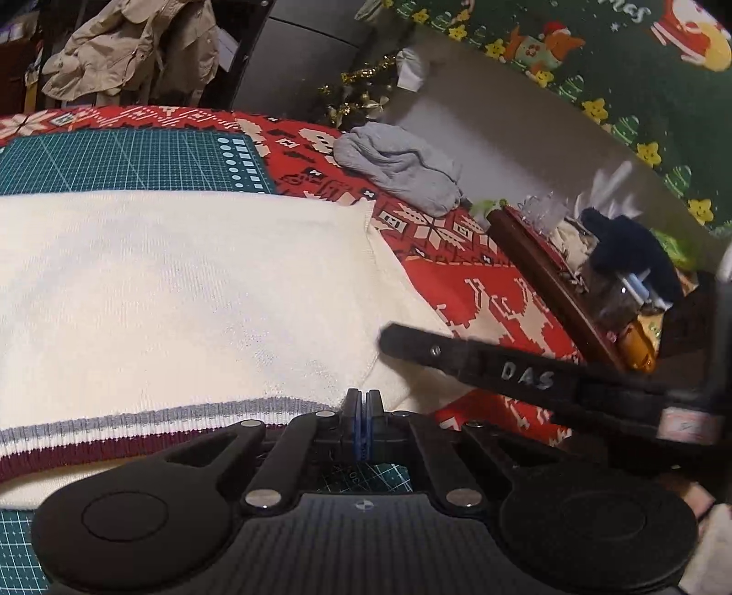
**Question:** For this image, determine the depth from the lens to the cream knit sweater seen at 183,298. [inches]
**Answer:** Estimated at 6.4in.

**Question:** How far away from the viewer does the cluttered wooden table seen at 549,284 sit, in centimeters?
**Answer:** It's roughly 58.0cm from the lens.

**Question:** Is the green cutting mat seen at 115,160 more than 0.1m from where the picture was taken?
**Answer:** Yes

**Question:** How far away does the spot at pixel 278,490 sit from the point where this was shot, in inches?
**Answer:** Somewhere near 2.4in.

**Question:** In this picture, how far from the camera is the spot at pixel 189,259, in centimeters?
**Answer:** 17.9cm from the camera.

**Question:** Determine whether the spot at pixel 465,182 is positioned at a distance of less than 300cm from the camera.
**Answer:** Yes

